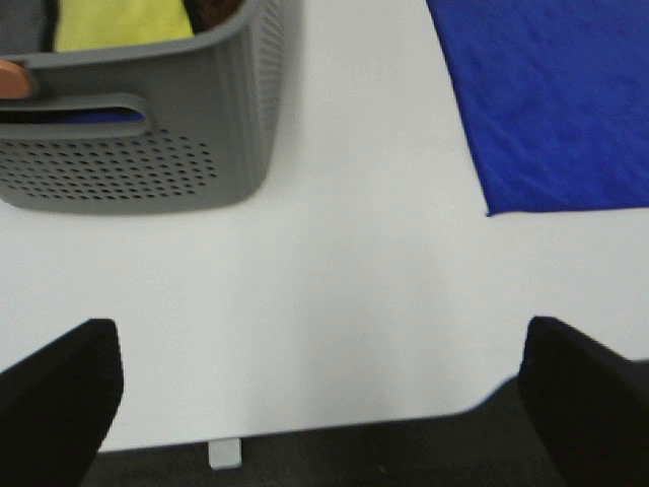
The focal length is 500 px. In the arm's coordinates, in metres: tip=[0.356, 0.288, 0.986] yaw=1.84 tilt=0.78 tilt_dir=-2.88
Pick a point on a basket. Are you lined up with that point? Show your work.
Basket: at (153, 152)
Going straight down, the gripper lands at: (311, 412)
Error right in the picture ≈ -0.111 m
Error up in the picture ≈ 0.161 m
Picture right, in the arm's axes = (cos(yaw), sin(yaw)) = (cos(1.84), sin(1.84)) = (-0.266, 0.964)
Picture up, in the arm's axes = (-sin(yaw), cos(yaw)) = (-0.964, -0.266)
Move = error right × picture right + error up × picture up = -0.111 × (-0.266, 0.964) + 0.161 × (-0.964, -0.266) = (-0.126, -0.150) m
Goal = tip + move = (0.356, 0.288) + (-0.126, -0.150) = (0.230, 0.138) m
Distance to move = √((-0.126)² + (-0.150)²) = 0.196 m
Lined up (within 0.02 m)? 0.196 ≥ 0.02, so no
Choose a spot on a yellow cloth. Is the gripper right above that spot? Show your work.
Yellow cloth: at (123, 22)
Going straight down, the gripper lands at: (311, 412)
Error right in the picture ≈ -0.157 m
Error up in the picture ≈ 0.289 m
Picture right, in the arm's axes = (cos(yaw), sin(yaw)) = (cos(1.84), sin(1.84)) = (-0.266, 0.964)
Picture up, in the arm's axes = (-sin(yaw), cos(yaw)) = (-0.964, -0.266)
Move = error right × picture right + error up × picture up = -0.157 × (-0.266, 0.964) + 0.289 × (-0.964, -0.266) = (-0.237, -0.228) m
Goal = tip + move = (0.356, 0.288) + (-0.237, -0.228) = (0.119, 0.060) m
Distance to move = √((-0.237)² + (-0.228)²) = 0.329 m
Lined up (within 0.02 m)? 0.329 ≥ 0.02, so no
